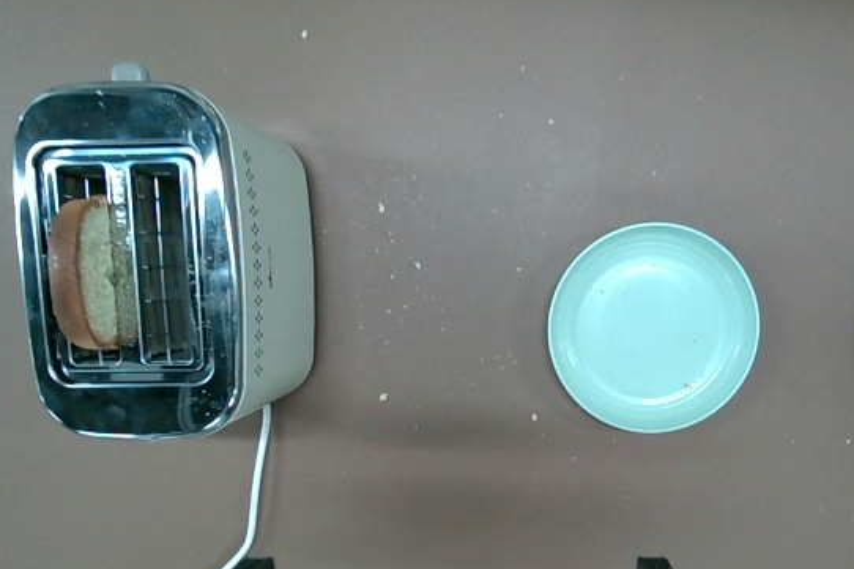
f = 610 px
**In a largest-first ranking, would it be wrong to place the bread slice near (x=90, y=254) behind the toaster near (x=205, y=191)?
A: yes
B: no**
B

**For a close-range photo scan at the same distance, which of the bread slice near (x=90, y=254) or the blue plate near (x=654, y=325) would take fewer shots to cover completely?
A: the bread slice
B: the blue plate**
A

